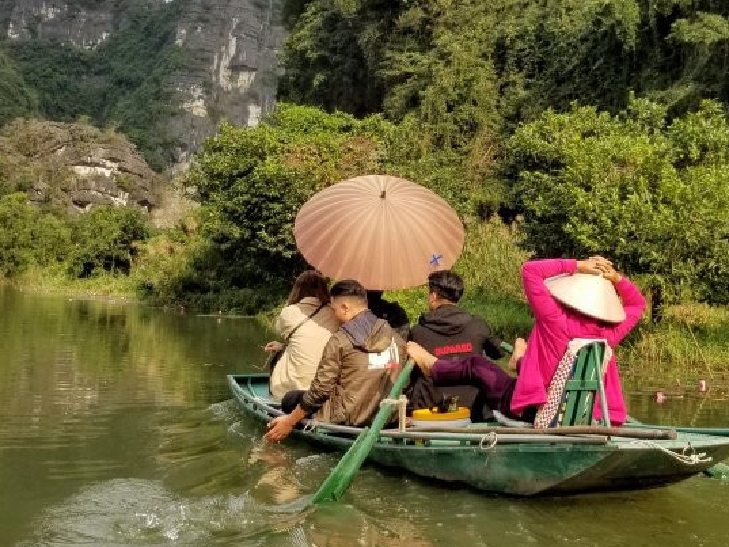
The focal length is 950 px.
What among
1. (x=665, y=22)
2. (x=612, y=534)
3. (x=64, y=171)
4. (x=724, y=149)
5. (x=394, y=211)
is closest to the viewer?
(x=612, y=534)

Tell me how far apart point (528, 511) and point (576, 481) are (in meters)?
0.30

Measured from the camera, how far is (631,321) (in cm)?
547

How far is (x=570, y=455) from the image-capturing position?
4.85 m

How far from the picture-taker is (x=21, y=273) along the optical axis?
42.4 m

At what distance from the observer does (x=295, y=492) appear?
5.76 meters

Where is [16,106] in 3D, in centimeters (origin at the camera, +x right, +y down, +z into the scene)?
(-2750, -1344, 7838)

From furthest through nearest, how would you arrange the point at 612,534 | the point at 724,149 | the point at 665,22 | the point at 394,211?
the point at 665,22, the point at 724,149, the point at 394,211, the point at 612,534

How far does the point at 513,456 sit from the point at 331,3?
27.9 m

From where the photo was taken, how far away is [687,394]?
9.33 metres

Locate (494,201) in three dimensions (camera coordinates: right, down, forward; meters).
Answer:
(3.23, -1.78, 23.33)

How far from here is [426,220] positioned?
7005 millimetres

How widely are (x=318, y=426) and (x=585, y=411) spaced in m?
1.97

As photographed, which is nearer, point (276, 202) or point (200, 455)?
point (200, 455)

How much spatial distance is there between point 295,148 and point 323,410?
15502 millimetres

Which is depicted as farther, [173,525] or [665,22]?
[665,22]

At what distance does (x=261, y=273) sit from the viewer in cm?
2351

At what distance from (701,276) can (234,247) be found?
1399cm

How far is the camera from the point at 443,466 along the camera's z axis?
5.53 m

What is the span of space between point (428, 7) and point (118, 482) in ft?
76.2

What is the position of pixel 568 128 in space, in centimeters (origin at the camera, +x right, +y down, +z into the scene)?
(307, -219, 1400)

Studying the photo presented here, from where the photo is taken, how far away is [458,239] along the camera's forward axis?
719cm

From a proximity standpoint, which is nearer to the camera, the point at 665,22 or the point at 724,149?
the point at 724,149
